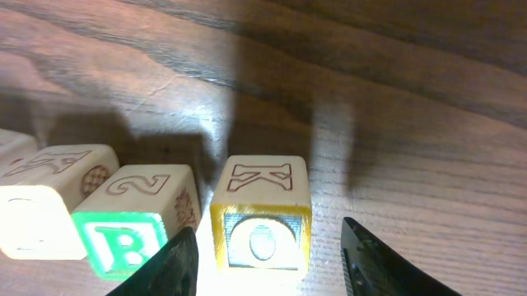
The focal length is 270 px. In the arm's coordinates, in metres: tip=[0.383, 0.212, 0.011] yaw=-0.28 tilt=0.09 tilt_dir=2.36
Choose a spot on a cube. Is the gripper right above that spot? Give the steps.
Cube: pixel (260, 205)
Where the gripper would land: (260, 244)
Gap right in the image ≈ 0.001 m
Gap up in the image ≈ 0.024 m
Image right, in the arm's axes = (cos(yaw), sin(yaw)) = (cos(-0.28), sin(-0.28)) = (0.961, -0.276)
Image up, in the arm's axes = (-sin(yaw), cos(yaw)) = (0.276, 0.961)
Move = gap right × image right + gap up × image up = 0.001 × (0.961, -0.276) + 0.024 × (0.276, 0.961) = (0.008, 0.023) m
Target = tip + move = (0.383, 0.212) + (0.008, 0.023) = (0.391, 0.235) m
Length of the move = √(0.008² + 0.023²) = 0.024 m
Lined up (within 0.02 m)? 0.024 ≥ 0.02, so no
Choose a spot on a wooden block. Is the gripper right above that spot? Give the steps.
Wooden block: pixel (48, 182)
Where the gripper would land: (260, 244)
Gap right in the image ≈ -0.064 m
Gap up in the image ≈ 0.027 m
Image right, in the arm's axes = (cos(yaw), sin(yaw)) = (cos(-0.28), sin(-0.28)) = (0.961, -0.276)
Image up, in the arm's axes = (-sin(yaw), cos(yaw)) = (0.276, 0.961)
Move = gap right × image right + gap up × image up = -0.064 × (0.961, -0.276) + 0.027 × (0.276, 0.961) = (-0.054, 0.044) m
Target = tip + move = (0.383, 0.212) + (-0.054, 0.044) = (0.329, 0.256) m
Length of the move = √((-0.054)² + 0.044²) = 0.070 m
Lined up (within 0.02 m)? 0.070 ≥ 0.02, so no
